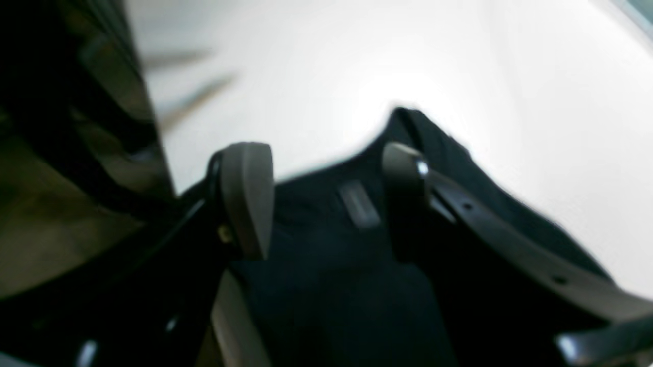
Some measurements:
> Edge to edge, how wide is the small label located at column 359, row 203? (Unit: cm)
Around 2.2 cm
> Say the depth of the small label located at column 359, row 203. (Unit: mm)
Around 243 mm
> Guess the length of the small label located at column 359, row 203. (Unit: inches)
Around 1.8 in
